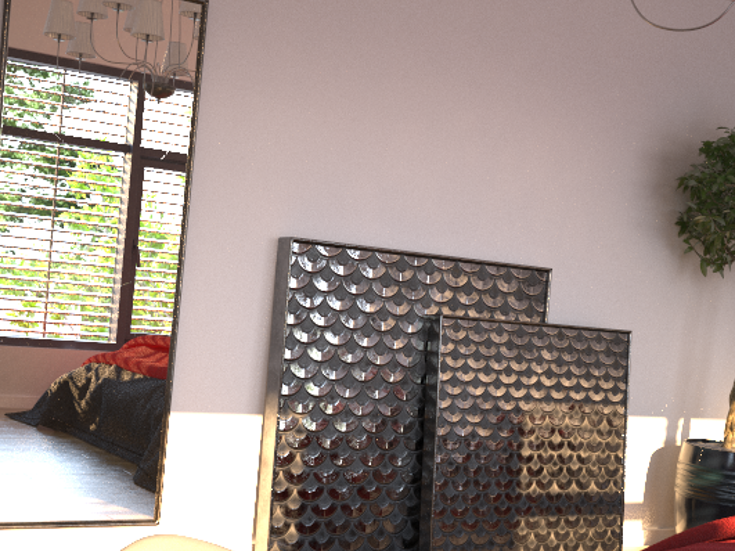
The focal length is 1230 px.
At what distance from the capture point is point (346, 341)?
15.2ft

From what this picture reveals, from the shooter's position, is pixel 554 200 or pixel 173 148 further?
pixel 554 200

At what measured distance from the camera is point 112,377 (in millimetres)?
4258

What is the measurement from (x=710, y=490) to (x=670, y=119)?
1.67 m

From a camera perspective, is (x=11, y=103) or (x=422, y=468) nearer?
(x=11, y=103)

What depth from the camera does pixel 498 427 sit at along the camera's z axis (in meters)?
4.91

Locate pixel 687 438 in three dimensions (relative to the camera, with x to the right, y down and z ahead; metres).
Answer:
(1.53, 0.78, 5.79)

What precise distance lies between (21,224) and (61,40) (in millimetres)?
612

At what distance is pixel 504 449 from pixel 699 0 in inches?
88.6

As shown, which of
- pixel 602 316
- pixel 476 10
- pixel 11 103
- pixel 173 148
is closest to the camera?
pixel 11 103

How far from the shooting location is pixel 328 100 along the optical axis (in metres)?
4.65

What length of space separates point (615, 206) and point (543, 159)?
18.1 inches

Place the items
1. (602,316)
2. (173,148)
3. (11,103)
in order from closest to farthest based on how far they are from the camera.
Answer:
(11,103) → (173,148) → (602,316)

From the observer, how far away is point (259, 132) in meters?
4.51

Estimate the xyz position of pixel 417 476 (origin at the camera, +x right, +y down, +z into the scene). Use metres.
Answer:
(0.20, 0.80, 4.82)

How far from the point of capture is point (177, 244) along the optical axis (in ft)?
14.3

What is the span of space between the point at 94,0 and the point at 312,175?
3.25 feet

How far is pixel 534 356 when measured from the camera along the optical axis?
198 inches

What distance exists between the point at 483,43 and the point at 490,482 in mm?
1758

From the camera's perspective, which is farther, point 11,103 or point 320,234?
point 320,234

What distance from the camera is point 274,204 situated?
4558 mm

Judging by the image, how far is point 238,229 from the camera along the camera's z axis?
4489 mm

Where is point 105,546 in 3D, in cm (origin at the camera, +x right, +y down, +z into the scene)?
(-93, 96, 430)
